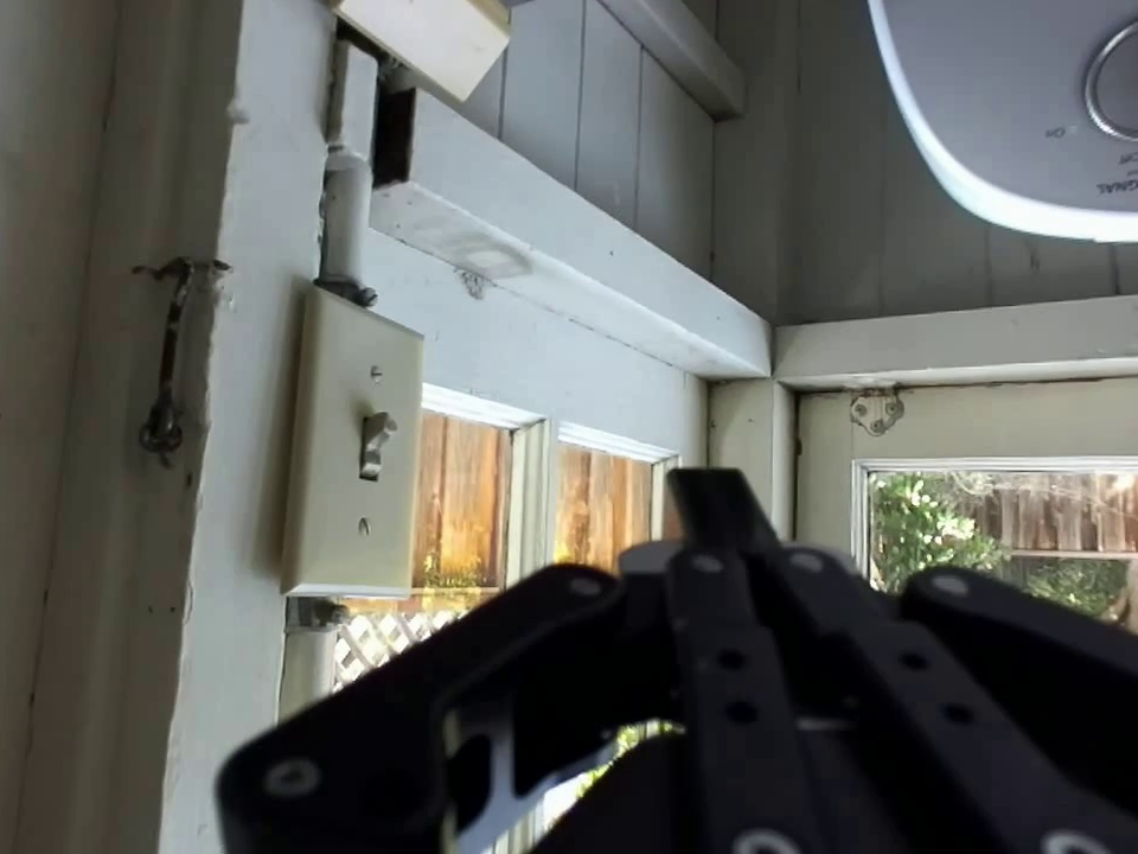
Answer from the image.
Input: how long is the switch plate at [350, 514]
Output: About 0.111 m, I think.
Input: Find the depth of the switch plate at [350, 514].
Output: 0.327 m.
